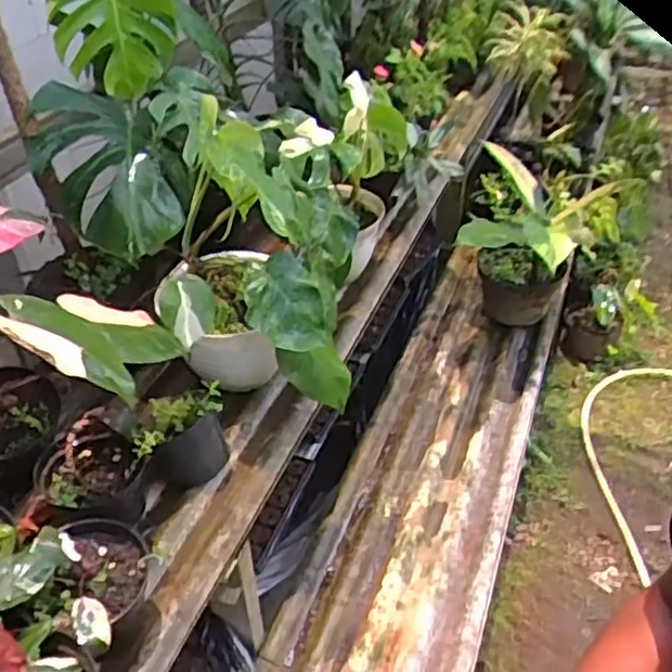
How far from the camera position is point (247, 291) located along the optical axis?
98.4 cm

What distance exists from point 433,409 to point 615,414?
2.952 ft

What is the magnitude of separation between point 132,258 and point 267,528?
0.565 meters

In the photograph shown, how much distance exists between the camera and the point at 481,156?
2.116 meters

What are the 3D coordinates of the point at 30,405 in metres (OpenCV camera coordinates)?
(-0.454, 0.104, 1.058)

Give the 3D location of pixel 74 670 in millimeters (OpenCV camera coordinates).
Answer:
(-282, 361, 766)

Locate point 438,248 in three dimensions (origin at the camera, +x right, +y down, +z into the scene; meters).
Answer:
(0.307, -0.261, 2.128)

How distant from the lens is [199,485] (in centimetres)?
108.6

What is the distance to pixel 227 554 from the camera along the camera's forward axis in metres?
1.002

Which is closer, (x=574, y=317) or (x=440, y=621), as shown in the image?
(x=440, y=621)

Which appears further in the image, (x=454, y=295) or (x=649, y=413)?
(x=649, y=413)

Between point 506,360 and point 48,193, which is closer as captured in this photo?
point 48,193

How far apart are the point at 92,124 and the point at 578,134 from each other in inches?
63.81

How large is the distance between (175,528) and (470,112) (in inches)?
70.96

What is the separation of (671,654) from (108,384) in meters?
0.591

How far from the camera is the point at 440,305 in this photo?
6.507 ft

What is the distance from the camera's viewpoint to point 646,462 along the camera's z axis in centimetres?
206.7

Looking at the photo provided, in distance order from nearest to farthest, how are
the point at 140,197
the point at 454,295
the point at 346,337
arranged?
the point at 140,197
the point at 346,337
the point at 454,295

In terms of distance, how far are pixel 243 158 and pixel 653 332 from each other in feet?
6.574

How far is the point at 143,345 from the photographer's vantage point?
925 mm

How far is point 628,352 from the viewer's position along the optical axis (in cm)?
242.0

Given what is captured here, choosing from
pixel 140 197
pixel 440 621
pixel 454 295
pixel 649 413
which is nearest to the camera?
pixel 140 197

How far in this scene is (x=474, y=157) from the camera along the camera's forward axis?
2153 mm
